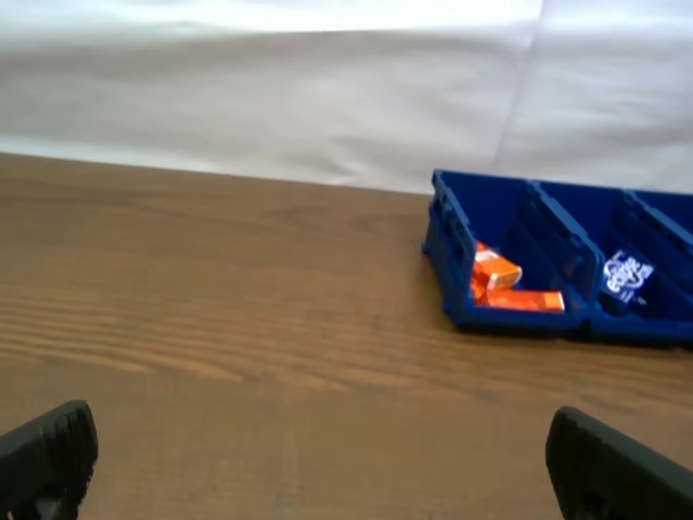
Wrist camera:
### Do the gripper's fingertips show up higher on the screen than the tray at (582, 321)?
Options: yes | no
no

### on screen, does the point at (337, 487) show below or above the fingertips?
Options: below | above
below

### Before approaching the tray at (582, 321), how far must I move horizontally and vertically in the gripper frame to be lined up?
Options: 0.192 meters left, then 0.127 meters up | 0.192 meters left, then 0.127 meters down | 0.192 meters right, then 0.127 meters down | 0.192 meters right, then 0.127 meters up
0.192 meters right, then 0.127 meters down

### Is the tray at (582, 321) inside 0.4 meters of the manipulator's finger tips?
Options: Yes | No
Yes

